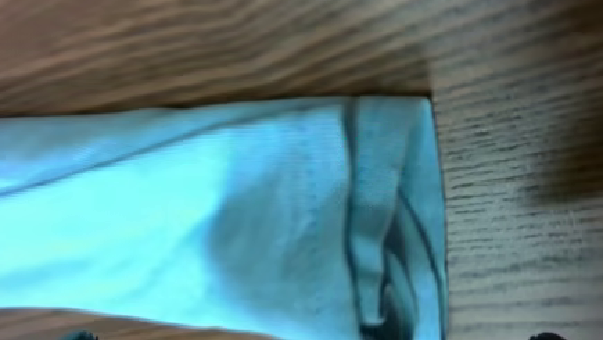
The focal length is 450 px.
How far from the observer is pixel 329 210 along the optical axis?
130mm

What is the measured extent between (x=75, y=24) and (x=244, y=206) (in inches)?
3.01

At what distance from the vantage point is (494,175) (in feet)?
0.369

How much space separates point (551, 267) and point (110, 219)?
14.8 cm

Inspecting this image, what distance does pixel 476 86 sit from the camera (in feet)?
0.342

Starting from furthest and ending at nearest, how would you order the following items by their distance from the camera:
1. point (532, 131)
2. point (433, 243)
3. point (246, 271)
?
point (246, 271) > point (433, 243) > point (532, 131)

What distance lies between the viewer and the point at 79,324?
242mm

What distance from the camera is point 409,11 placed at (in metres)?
0.102

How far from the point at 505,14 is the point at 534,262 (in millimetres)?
66

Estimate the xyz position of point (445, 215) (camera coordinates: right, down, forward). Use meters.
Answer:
(0.040, 0.013, 0.123)

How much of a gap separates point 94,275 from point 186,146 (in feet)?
0.285

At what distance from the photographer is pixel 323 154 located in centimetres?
12.4

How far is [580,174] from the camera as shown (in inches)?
4.11

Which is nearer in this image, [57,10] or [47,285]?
[57,10]

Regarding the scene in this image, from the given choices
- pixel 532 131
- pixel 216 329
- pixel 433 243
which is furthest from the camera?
pixel 216 329

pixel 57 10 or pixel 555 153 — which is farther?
pixel 57 10

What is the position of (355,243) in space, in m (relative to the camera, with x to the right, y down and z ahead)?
(0.016, 0.022, 0.132)

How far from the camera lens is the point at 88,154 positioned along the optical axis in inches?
6.26

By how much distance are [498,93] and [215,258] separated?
10.2cm

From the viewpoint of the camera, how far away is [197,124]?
139 mm

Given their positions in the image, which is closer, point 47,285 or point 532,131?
point 532,131

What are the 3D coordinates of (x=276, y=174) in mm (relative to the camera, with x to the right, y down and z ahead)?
(-7, 1, 133)

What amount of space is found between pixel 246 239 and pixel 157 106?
51mm
